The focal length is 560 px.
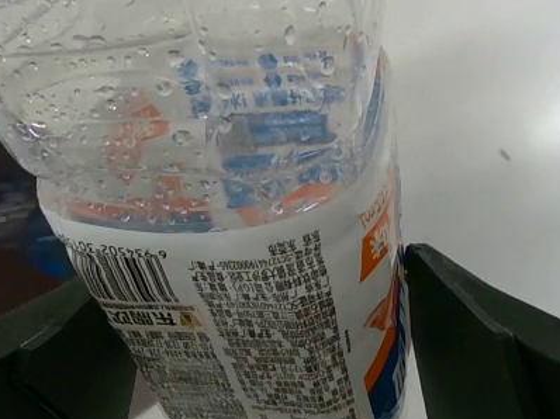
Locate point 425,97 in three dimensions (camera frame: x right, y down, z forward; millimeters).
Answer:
(105, -81, 396)

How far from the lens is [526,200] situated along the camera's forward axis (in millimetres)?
368

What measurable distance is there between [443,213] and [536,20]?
0.473 feet

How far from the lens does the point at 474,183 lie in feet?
1.257

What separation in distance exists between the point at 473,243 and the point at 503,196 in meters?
0.039

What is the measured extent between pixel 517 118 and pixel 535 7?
0.245ft

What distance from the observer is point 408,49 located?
0.399 meters

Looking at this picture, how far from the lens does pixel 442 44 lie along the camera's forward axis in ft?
1.270

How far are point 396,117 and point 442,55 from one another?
0.055 metres

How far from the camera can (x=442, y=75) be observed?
389 millimetres

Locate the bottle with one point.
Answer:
(234, 197)

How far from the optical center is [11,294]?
36.1 centimetres

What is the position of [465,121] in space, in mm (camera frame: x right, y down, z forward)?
(130, -62, 384)

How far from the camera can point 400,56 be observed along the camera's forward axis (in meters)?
0.402

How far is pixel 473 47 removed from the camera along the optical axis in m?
0.377
